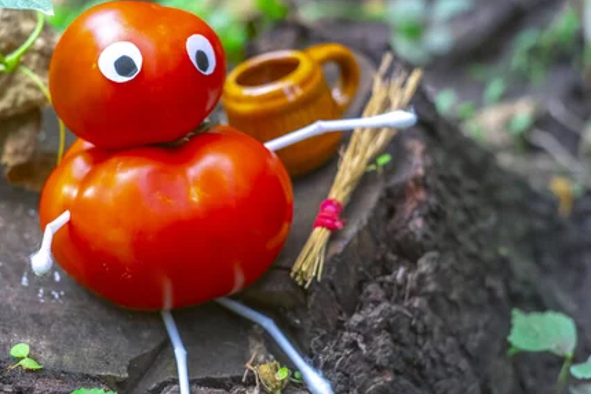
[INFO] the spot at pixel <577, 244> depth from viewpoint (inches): 23
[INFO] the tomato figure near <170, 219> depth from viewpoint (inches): 15
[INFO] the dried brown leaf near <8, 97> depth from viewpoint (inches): 17
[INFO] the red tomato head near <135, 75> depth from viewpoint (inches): 15
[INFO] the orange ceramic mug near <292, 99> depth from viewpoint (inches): 17
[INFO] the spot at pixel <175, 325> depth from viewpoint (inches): 16
